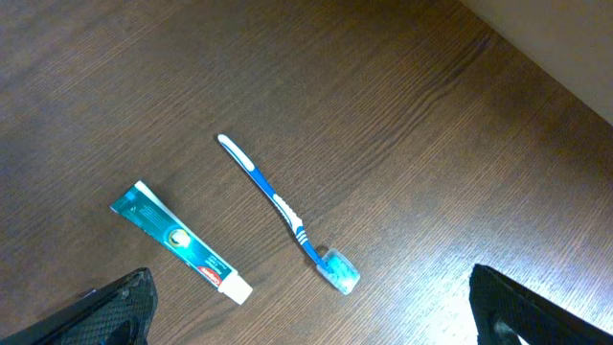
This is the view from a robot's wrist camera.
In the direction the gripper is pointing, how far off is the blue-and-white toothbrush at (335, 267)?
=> 0.142 m
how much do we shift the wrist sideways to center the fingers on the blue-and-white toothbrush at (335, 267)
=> 0.027 m right
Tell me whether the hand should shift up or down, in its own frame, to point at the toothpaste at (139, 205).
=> down
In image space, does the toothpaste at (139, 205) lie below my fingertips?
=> no
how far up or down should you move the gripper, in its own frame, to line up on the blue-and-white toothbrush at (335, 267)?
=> 0.119 m down
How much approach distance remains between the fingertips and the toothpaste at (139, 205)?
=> 0.168 m
